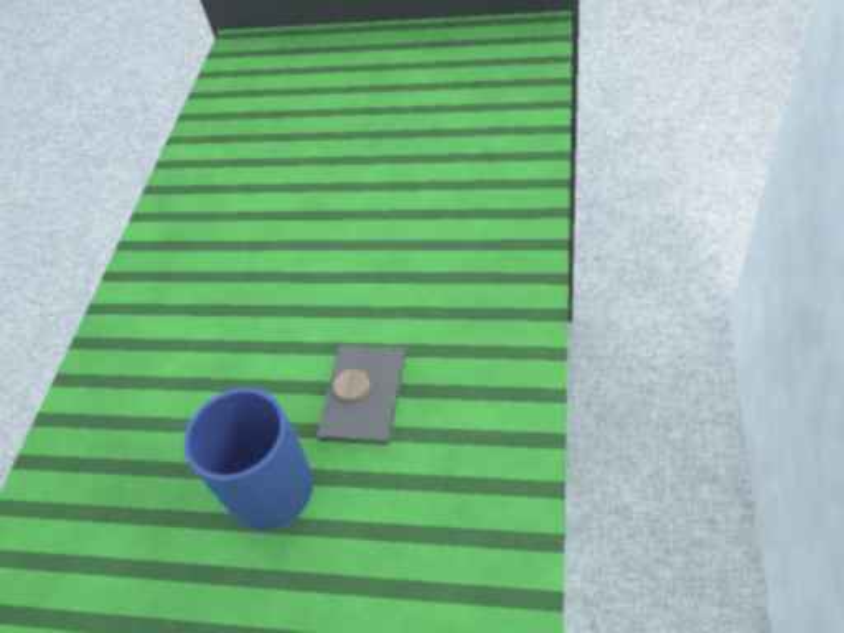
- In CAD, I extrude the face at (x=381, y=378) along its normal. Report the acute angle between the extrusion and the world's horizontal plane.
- 90 degrees.
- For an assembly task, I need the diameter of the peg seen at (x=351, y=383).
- 0.033 meters.
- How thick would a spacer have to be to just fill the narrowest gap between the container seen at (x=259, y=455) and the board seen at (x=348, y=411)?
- 0.021 meters.
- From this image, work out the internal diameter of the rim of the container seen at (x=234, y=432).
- 0.074 meters.
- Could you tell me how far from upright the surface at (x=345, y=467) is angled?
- 90 degrees.
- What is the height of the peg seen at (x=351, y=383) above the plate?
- 0.006 meters.
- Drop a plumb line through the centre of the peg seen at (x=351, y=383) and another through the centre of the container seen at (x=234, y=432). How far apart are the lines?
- 0.118 meters.
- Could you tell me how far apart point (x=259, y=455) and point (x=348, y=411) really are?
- 0.090 meters.
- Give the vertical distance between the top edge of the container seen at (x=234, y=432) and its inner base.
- 0.099 meters.
